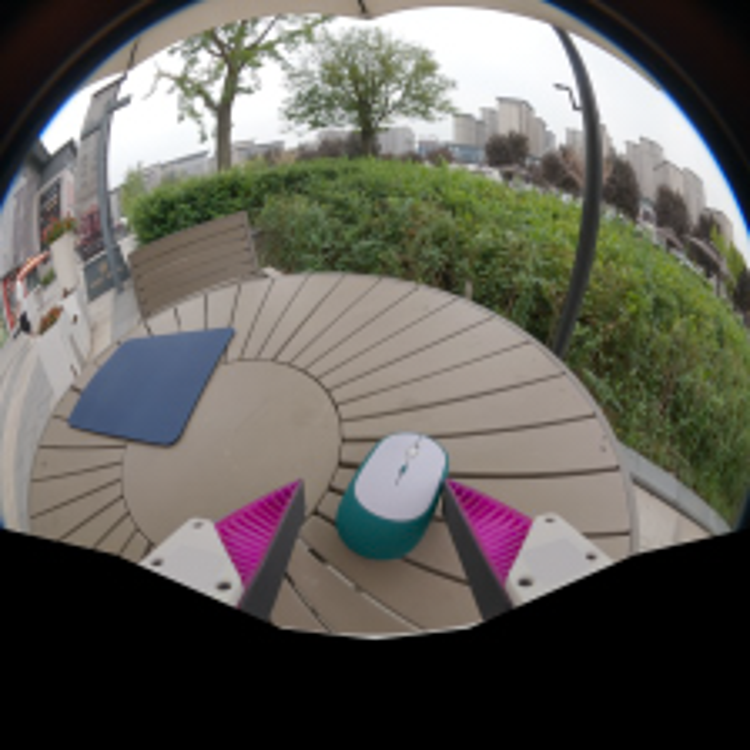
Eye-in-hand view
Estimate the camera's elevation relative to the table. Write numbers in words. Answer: Twenty centimetres.
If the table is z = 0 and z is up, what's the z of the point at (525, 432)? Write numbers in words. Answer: Zero centimetres.
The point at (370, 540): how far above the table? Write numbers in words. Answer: Three centimetres.
